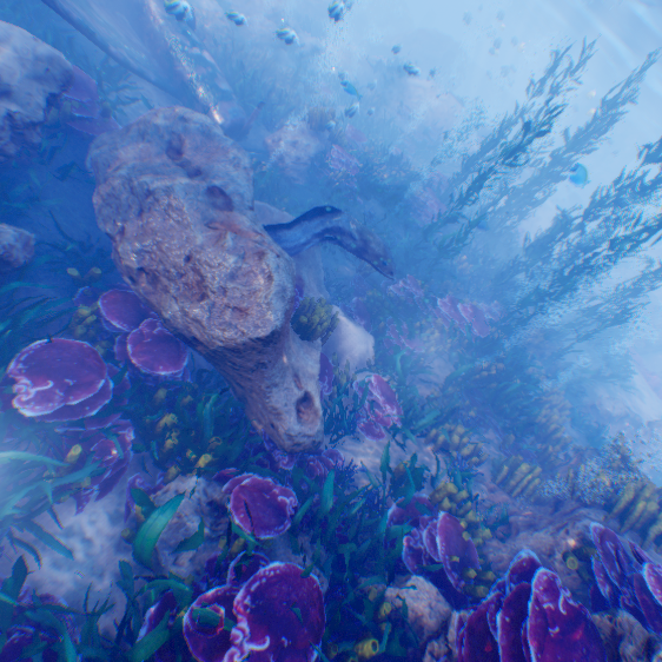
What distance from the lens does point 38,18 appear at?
29.9 ft

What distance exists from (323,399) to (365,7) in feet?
151

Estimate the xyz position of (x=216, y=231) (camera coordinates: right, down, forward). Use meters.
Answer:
(-1.70, -1.49, 5.57)

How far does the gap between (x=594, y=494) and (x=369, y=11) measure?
155ft

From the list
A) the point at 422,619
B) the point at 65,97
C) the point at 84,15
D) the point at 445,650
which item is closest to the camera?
the point at 445,650

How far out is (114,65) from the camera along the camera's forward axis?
9891mm

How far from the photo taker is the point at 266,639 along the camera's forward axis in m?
3.61

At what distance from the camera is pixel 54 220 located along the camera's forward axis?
6.65 metres

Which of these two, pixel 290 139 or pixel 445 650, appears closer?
pixel 445 650

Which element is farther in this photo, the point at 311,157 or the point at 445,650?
the point at 311,157

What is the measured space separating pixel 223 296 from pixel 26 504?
119 inches

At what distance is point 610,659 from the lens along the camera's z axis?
136 inches

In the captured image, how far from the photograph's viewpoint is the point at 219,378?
23.8 feet

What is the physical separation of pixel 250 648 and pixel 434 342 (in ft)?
25.9

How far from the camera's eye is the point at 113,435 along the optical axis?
4.96 metres

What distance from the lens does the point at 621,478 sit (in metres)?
6.67

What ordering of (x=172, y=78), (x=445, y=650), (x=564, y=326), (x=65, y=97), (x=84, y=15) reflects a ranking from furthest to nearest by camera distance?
(x=564, y=326) → (x=172, y=78) → (x=84, y=15) → (x=65, y=97) → (x=445, y=650)

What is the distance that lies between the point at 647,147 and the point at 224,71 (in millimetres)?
13424

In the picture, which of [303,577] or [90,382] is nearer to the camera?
[303,577]

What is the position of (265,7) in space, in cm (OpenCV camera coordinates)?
(-315, -1564, 1762)

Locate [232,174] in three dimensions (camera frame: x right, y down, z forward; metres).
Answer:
(-1.80, -2.88, 6.85)

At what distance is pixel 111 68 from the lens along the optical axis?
8914 millimetres

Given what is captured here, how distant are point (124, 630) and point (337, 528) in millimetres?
2775
